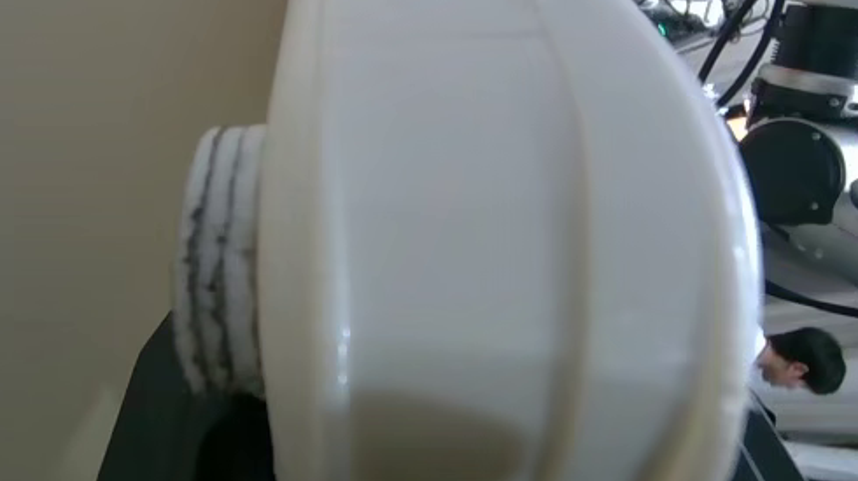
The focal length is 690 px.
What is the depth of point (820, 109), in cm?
38.3
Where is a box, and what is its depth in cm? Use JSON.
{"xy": [489, 259], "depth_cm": 5.8}
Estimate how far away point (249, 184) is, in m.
0.065
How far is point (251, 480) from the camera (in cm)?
6.6
